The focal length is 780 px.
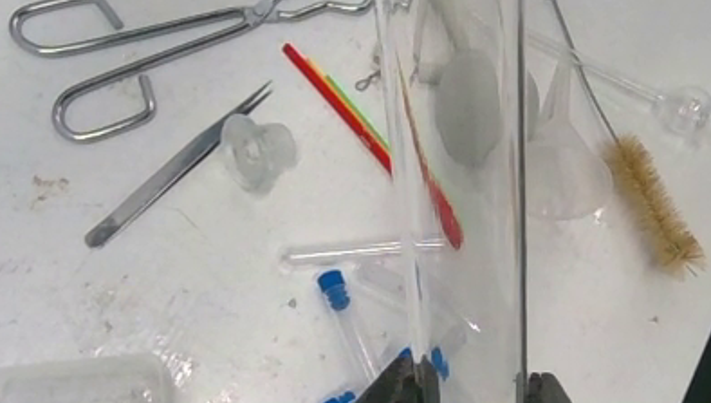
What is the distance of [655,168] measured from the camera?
0.47 metres

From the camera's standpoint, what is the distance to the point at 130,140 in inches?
16.83

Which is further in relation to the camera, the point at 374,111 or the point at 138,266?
the point at 374,111

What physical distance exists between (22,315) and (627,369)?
1.028 feet

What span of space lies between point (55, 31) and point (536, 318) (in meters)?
0.29

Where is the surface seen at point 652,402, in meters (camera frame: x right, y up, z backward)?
(0.172, -0.116, -0.425)

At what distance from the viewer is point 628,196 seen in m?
0.46

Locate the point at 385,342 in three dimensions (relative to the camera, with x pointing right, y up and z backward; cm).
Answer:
(1.6, -7.4, -41.2)

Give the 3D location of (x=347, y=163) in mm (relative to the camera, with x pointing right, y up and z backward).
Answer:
(-2, 20, -442)

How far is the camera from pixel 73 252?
404 mm

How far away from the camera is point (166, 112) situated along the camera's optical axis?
0.43 m

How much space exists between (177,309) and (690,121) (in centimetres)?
33.6

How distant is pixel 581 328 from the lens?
0.43 metres

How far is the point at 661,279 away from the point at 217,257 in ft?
0.84

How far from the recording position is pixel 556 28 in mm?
497

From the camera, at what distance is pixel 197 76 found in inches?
17.50

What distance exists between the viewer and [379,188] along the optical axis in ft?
1.45

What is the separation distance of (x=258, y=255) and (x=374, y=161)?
83 mm

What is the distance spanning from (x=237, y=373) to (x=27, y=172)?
0.14m

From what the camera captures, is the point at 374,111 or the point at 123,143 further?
the point at 374,111
